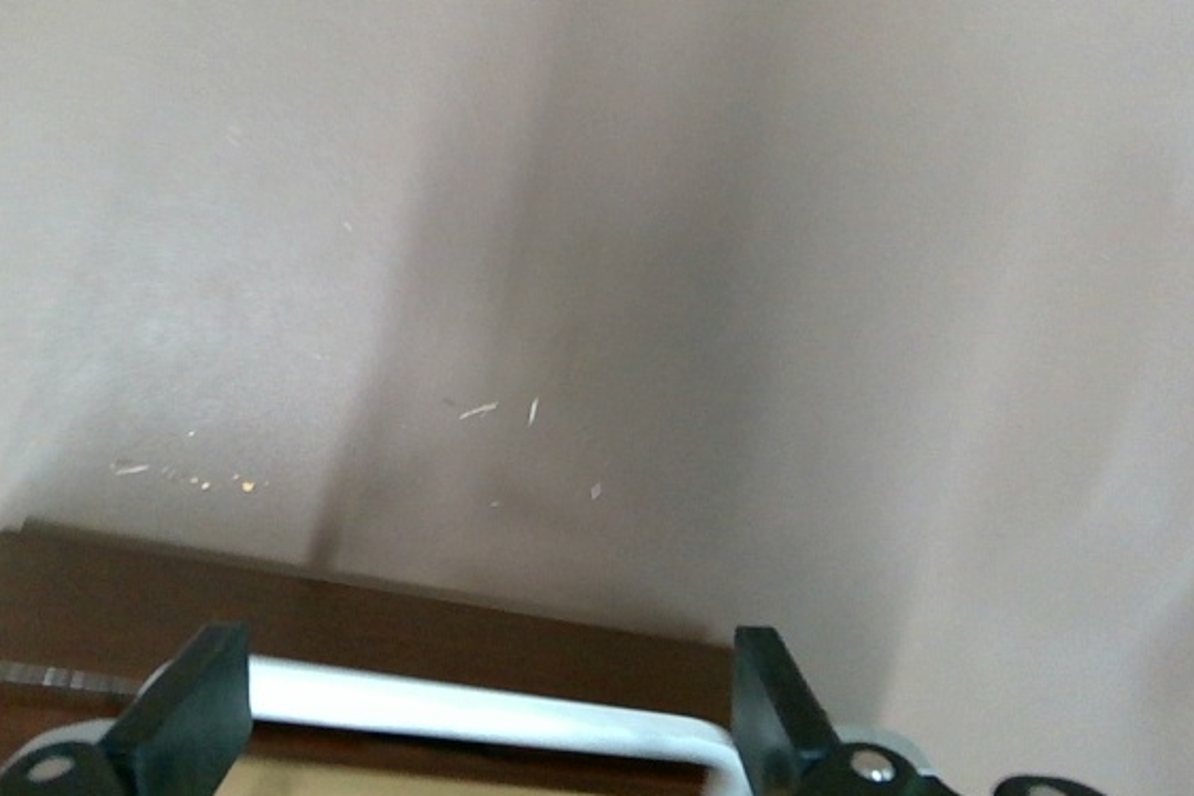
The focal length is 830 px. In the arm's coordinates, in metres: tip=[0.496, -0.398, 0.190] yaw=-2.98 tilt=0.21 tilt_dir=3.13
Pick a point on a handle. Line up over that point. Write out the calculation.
Handle: pixel (499, 711)
Where the gripper would land: (428, 428)
Gap right in the image ≈ 0.007 m
Gap up in the image ≈ -0.040 m
Image right, in the arm's axes = (cos(yaw), sin(yaw)) = (cos(-2.98), sin(-2.98)) = (-0.987, -0.161)
Image up, in the arm's axes = (-sin(yaw), cos(yaw)) = (0.161, -0.987)
Move = gap right × image right + gap up × image up = 0.007 × (-0.987, -0.161) + (-0.040) × (0.161, -0.987) = (-0.013, 0.038) m
Target = tip + move = (0.496, -0.398) + (-0.013, 0.038) = (0.483, -0.360) m
Length of the move = √((-0.013)² + 0.038²) = 0.040 m
Lined up before moving (within 0.02 m)? 0.040 ≥ 0.02, so no
